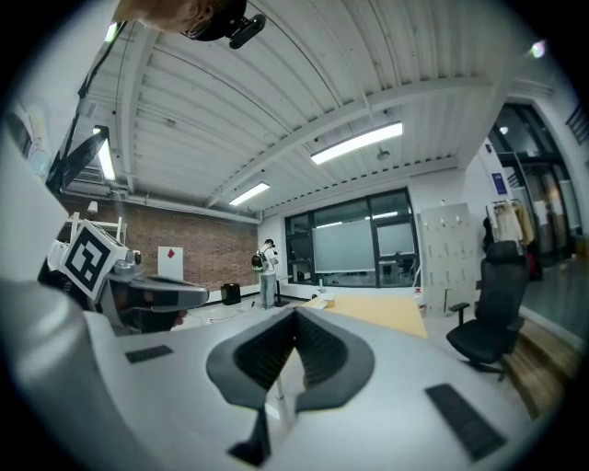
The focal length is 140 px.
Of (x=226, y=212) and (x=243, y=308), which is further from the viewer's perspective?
(x=226, y=212)

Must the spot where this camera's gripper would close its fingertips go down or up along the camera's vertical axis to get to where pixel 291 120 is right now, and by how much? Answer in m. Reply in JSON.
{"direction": "up", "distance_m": 1.536}

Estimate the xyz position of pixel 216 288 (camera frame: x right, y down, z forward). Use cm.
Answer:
(-223.9, 140.5, 347.3)

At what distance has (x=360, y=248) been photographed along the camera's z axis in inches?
124.41

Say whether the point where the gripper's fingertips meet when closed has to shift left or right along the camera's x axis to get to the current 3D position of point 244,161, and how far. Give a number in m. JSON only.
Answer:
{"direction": "left", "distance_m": 0.888}

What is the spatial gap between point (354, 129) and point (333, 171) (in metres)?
1.096

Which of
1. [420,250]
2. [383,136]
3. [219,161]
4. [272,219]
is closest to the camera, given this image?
[383,136]

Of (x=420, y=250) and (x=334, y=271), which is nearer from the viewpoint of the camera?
(x=420, y=250)

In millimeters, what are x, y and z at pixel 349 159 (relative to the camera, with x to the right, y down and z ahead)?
(966, -1445, 2251)

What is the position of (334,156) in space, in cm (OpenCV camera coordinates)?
(50.5, -108.3, 165.1)

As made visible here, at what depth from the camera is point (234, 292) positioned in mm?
3502

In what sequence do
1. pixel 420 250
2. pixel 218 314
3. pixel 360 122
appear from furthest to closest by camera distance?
1. pixel 218 314
2. pixel 420 250
3. pixel 360 122

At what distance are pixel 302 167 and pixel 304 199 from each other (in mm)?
1266

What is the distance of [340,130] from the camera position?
1.588 m

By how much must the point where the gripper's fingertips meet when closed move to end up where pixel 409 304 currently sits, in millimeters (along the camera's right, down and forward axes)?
(962, 499, 804)

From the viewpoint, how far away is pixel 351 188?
2973 millimetres

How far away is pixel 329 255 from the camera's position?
3644 millimetres

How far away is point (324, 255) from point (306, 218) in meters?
1.227

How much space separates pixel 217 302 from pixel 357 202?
4.635 metres

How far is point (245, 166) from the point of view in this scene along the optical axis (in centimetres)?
222.4

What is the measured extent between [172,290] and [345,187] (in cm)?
344.7

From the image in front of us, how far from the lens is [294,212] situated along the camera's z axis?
4.186m

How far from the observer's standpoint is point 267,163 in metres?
1.959

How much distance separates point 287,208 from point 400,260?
323.8 cm

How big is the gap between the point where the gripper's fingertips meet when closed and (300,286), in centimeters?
389.4

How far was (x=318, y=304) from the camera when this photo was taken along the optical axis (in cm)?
115.6

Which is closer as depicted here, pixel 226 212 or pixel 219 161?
pixel 219 161
